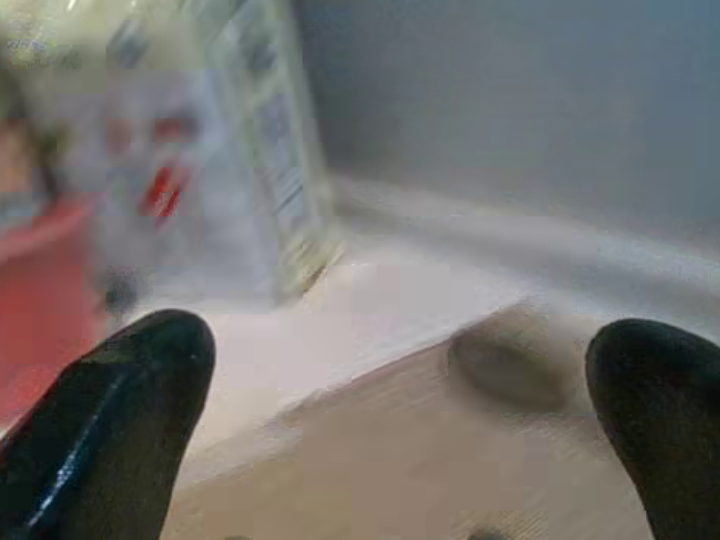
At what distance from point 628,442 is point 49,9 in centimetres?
36.5

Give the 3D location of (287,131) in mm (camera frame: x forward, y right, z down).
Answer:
(364, -42, -82)

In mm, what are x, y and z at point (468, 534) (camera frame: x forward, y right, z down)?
(188, 34, 81)

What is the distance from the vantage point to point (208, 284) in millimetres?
379

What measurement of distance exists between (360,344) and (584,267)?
117 millimetres

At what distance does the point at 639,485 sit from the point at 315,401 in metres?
0.194

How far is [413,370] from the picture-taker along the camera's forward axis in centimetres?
28.1

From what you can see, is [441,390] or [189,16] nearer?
[441,390]

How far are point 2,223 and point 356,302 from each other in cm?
18.5

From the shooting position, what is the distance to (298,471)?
22.6cm

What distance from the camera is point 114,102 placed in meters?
0.327

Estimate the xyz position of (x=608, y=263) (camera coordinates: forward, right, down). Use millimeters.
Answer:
(292, 117, -3)

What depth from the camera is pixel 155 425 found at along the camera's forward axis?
3.08 inches

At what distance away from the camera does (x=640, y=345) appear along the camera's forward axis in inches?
3.44

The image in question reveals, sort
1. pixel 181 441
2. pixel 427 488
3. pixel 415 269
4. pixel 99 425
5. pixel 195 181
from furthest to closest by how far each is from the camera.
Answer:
pixel 415 269, pixel 195 181, pixel 427 488, pixel 181 441, pixel 99 425

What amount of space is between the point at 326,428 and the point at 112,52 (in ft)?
0.705

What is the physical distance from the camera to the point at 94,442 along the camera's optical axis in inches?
2.52

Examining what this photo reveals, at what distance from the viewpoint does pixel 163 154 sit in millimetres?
336

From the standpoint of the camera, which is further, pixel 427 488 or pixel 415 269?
pixel 415 269

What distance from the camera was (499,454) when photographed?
0.719 feet

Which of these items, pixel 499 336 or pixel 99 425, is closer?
pixel 99 425

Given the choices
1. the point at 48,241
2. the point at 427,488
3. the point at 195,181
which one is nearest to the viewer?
the point at 427,488

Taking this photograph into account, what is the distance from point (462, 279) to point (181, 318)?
0.286 meters
